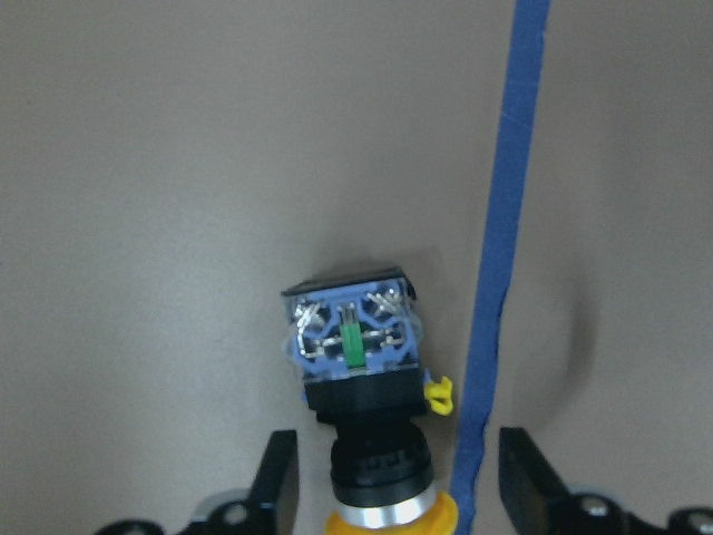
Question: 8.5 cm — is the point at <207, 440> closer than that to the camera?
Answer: nope

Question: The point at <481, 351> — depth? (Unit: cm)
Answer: Roughly 16.2 cm.

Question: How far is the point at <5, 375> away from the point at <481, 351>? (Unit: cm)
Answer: approx 15.8 cm

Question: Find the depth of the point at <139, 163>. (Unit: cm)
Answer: Around 16.2 cm.

